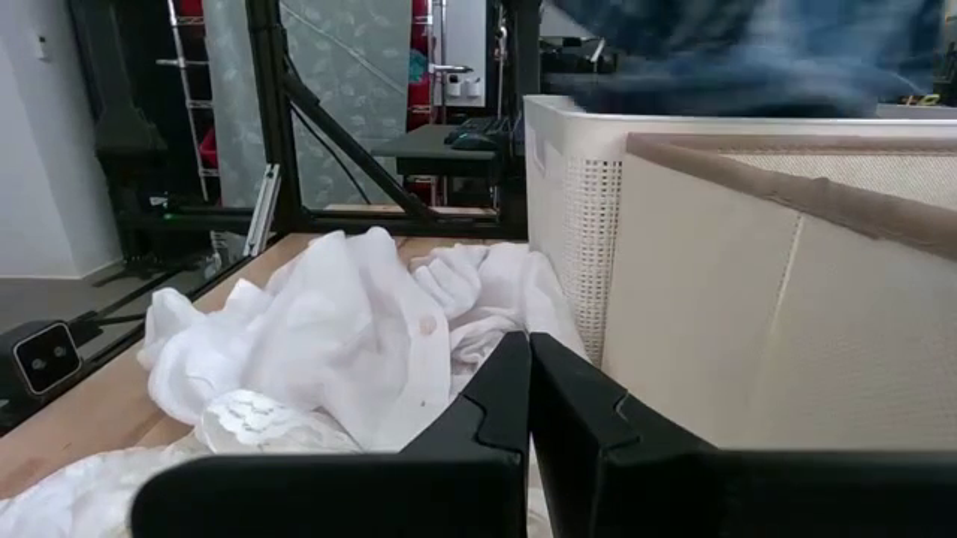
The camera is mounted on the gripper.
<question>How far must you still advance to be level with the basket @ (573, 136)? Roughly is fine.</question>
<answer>Approx. 19 cm.</answer>
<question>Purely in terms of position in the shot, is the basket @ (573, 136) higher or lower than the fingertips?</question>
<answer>Higher.</answer>
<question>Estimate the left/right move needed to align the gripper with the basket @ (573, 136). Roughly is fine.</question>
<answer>4 cm right.</answer>
